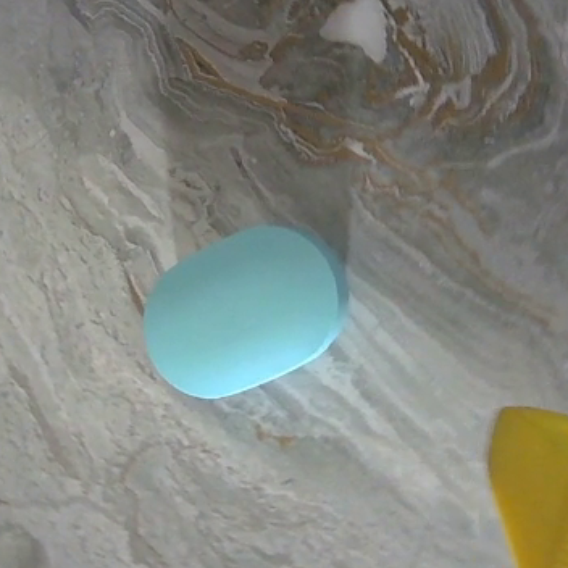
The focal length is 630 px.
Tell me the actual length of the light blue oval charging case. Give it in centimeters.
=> Around 6.1 cm
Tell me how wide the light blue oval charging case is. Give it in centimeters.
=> Around 4.2 cm
